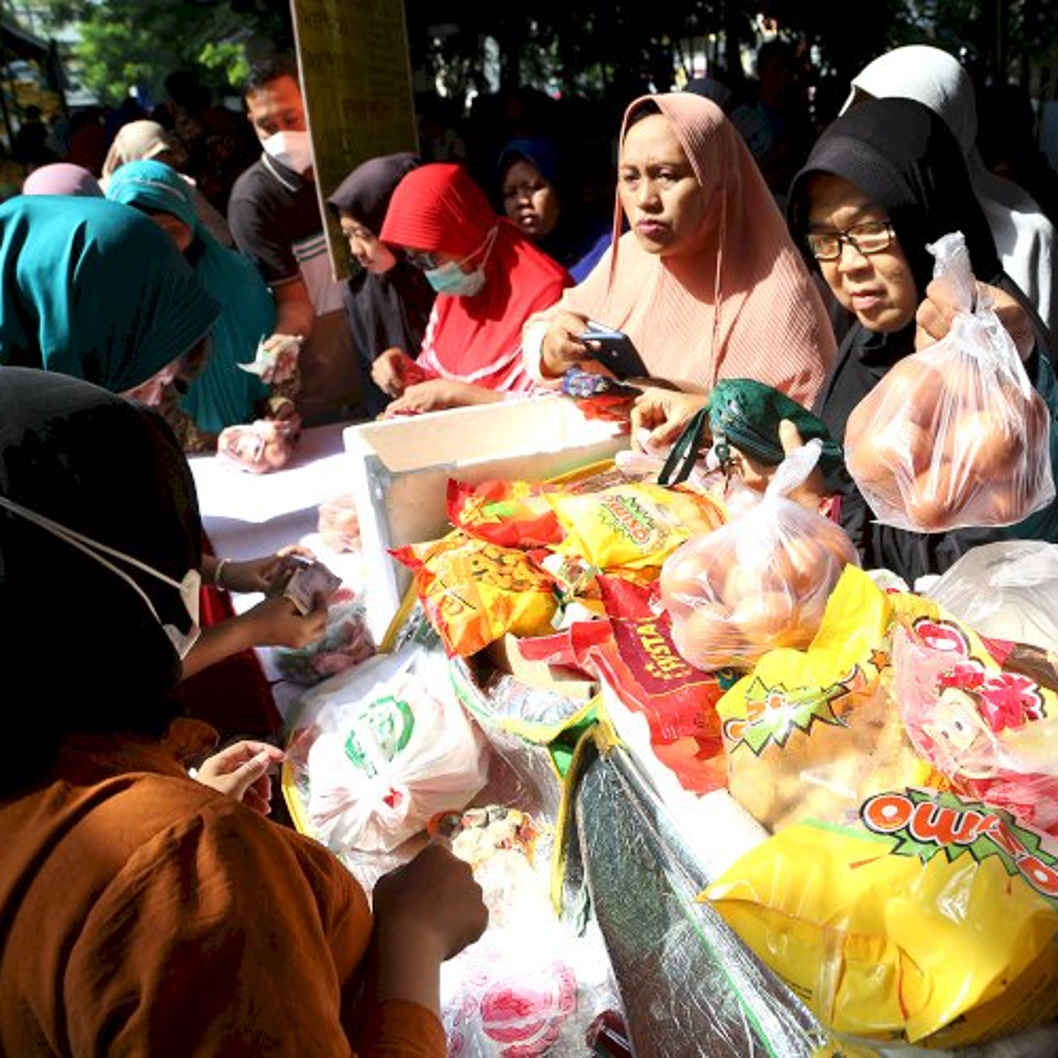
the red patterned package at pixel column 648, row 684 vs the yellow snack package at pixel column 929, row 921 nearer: the yellow snack package
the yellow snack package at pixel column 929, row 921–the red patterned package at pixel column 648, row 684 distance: 14in
